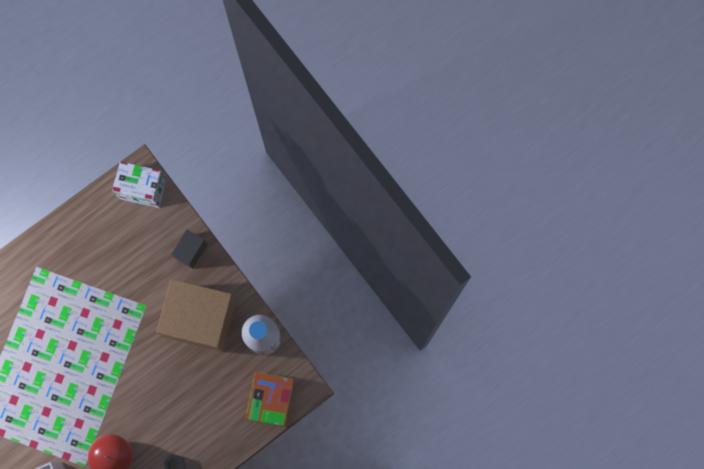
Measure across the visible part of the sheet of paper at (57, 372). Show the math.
Actual size: about 29.6 cm
Opposite edges: (29, 446), (90, 286)
Size in pixels = sqrt((90 - 29)^2 + (446 - 286)^2) = 171 px
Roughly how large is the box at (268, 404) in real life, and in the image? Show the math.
Actual size: about 8.1 cm
Opposite edges: (265, 422), (274, 375)
Size in pixels = sqrt((274 - 265)^2 + (422 - 375)^2) = 48 px
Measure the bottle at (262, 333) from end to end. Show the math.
Actual size: about 5.9 cm
Opposite edges: (249, 347), (274, 322)
Size in pixels = sqrt((274 - 249)^2 + (347 - 322)^2) = 35 px
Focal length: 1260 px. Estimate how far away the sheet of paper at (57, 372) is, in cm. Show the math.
Depth = focal length * actual size / size in pixels = 1260 * 29.6 / 171 = 218.1 cm
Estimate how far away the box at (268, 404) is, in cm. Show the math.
Depth = focal length * actual size / size in pixels = 1260 * 8.1 / 48 = 212.6 cm
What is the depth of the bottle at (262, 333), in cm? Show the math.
Depth = focal length * actual size / size in pixels = 1260 * 5.9 / 35 = 212.4 cm
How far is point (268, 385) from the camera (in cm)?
217.6
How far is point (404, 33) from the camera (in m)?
3.006
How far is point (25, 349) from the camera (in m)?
2.217
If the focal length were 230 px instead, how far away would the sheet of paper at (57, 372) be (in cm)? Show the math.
Depth = focal length * actual size / size in pixels = 230 * 29.6 / 171 = 39.8 cm
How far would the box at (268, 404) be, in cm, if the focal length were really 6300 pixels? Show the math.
Depth = focal length * actual size / size in pixels = 6300 * 8.1 / 48 = 1063.1 cm
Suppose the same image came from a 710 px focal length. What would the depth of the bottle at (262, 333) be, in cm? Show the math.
Depth = focal length * actual size / size in pixels = 710 * 5.9 / 35 = 119.7 cm
